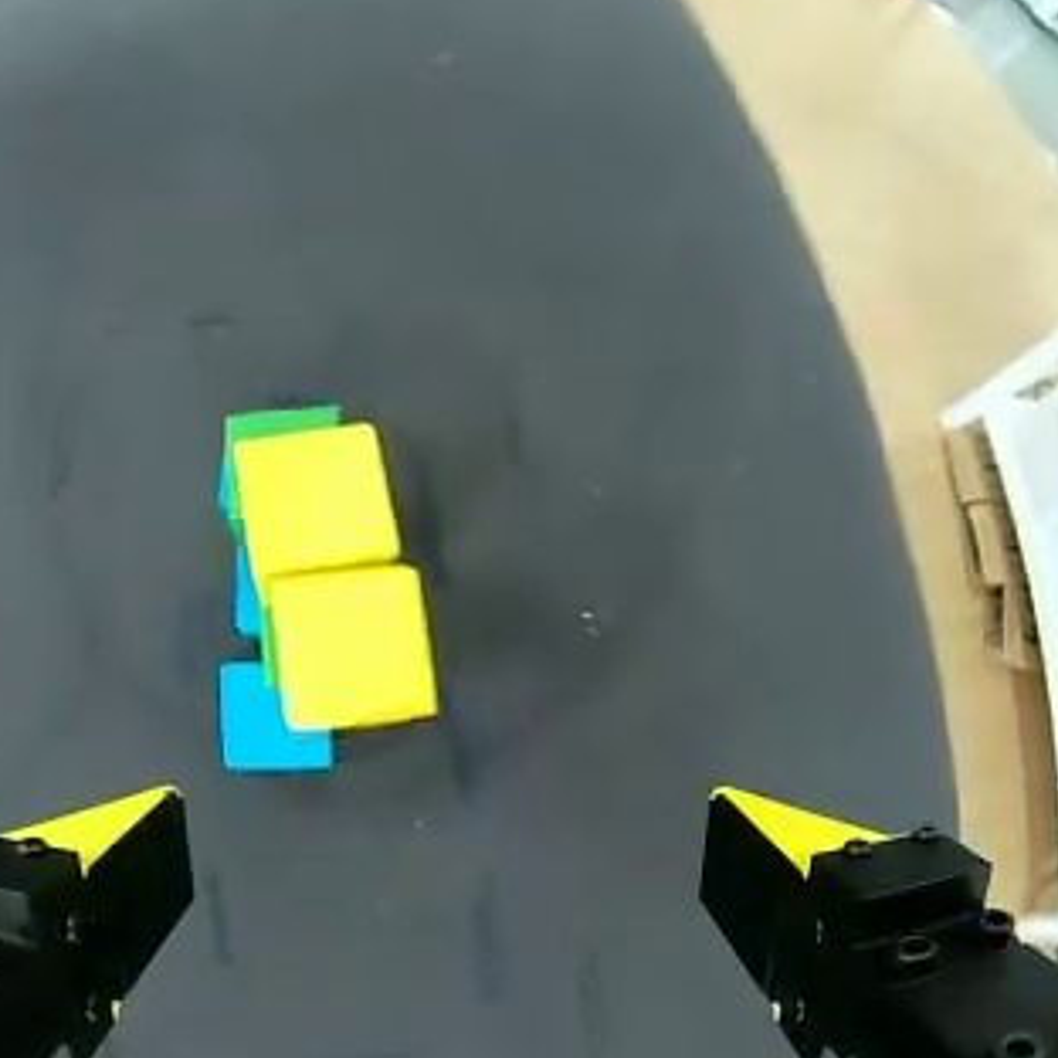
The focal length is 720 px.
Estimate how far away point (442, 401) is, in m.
0.259
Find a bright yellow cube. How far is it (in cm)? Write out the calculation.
Position in the image: (310, 490)
Endpoints: (241, 524), (387, 492)
Size in the image = sqrt((387 - 241)^2 + (524 - 492)^2) = 149 px
Real size: about 3.2 cm
Depth = focal length * real size / size in the image = 720 * 3.2 / 149 = 15.5 cm
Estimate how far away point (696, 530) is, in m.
0.262
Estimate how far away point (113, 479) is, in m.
0.227
